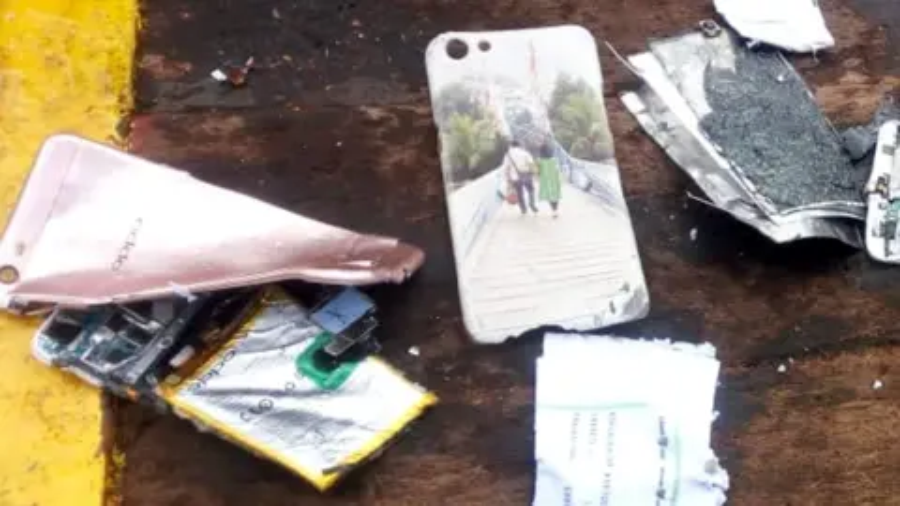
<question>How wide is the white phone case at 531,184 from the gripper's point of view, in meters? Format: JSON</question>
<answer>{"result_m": 0.084}</answer>
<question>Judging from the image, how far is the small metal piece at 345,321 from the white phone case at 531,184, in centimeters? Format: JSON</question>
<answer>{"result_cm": 12.2}</answer>
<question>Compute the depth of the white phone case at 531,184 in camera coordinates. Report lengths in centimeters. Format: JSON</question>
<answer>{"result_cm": 105.1}</answer>
